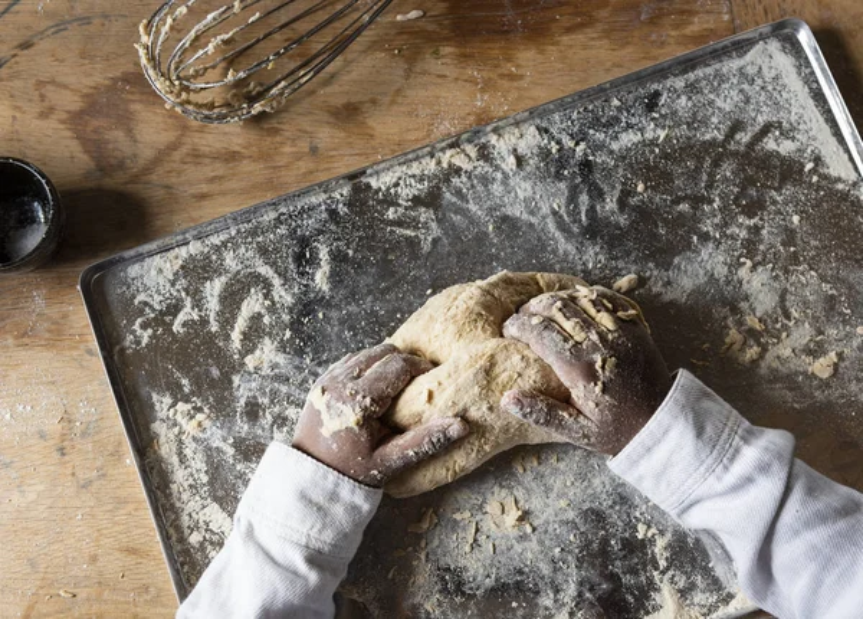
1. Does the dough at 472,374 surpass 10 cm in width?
Yes
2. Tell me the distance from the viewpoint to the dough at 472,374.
The camera is 74.8 cm from the dough at 472,374.
